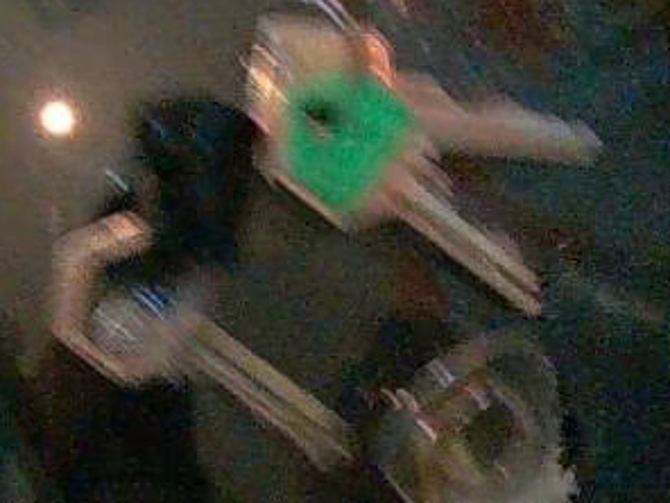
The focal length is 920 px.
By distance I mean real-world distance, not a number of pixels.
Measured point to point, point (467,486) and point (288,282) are 3.6 centimeters apart.
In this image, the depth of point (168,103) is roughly 13.0 centimeters.
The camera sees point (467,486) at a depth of 12.6 centimeters.
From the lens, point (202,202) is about 12.7 centimeters away.
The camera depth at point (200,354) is 12.7 centimeters.
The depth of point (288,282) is 13.0 centimeters.
